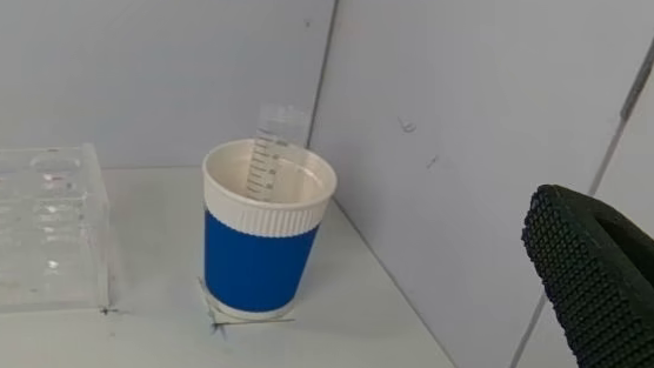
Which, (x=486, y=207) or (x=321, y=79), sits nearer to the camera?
(x=486, y=207)

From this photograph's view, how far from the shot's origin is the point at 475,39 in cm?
45.0

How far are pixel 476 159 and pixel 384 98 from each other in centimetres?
11.5

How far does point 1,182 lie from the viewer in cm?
42.3

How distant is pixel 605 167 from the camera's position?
36.5 cm

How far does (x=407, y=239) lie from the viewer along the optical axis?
51.8cm

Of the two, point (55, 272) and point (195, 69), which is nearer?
point (55, 272)

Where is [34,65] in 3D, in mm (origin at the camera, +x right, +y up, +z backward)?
(-211, 87, -533)

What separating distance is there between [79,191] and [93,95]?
134 millimetres

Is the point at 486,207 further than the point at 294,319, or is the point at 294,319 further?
the point at 294,319

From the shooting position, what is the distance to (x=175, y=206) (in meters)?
0.56

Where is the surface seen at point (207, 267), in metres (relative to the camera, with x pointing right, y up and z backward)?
(-0.073, -0.051, -0.459)

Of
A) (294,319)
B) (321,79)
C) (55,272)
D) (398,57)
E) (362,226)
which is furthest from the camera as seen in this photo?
(321,79)

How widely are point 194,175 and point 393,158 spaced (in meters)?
0.17

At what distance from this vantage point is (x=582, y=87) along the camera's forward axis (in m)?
0.38

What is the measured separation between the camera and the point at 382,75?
0.54m

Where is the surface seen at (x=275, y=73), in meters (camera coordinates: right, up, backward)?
(-0.043, 0.086, -0.613)

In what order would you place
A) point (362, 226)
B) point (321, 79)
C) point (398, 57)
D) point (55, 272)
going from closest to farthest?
point (55, 272) < point (398, 57) < point (362, 226) < point (321, 79)

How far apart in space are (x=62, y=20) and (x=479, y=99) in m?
0.29

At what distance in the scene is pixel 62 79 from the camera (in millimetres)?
546

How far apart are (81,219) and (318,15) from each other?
25.1 cm

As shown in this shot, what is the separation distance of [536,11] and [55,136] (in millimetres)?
349

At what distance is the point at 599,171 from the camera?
1.208 feet
